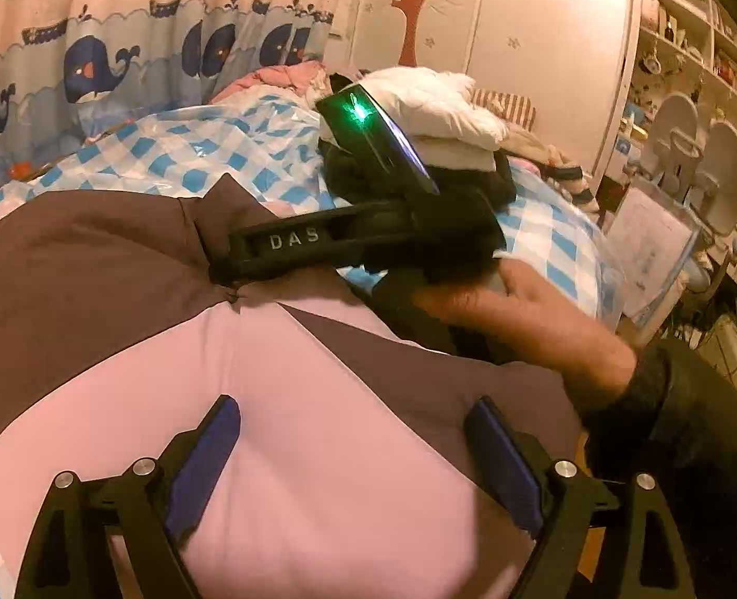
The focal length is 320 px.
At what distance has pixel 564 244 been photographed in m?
0.453

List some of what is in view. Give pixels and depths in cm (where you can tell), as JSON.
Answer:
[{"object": "bed", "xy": [232, 148], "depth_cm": 58.5}, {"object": "pink-and-brown garment", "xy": [315, 445]}]

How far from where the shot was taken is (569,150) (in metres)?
1.057

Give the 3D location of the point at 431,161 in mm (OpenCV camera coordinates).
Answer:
(92, -198, 428)

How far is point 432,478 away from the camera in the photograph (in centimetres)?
10.5

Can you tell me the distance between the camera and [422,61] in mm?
1227

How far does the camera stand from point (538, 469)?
72 mm

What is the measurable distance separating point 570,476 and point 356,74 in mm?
1657

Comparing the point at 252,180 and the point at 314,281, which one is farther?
the point at 252,180

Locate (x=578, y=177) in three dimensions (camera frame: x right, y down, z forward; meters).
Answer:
(0.557, -0.327, 0.674)

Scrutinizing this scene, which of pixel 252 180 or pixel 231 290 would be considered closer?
pixel 231 290

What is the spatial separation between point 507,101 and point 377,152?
52.66 inches

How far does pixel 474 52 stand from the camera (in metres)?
1.079

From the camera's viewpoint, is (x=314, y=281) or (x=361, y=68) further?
(x=361, y=68)

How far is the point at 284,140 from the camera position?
674mm

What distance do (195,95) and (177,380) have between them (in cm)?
113.8

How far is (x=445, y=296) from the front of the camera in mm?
180

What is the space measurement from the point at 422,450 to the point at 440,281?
0.334ft
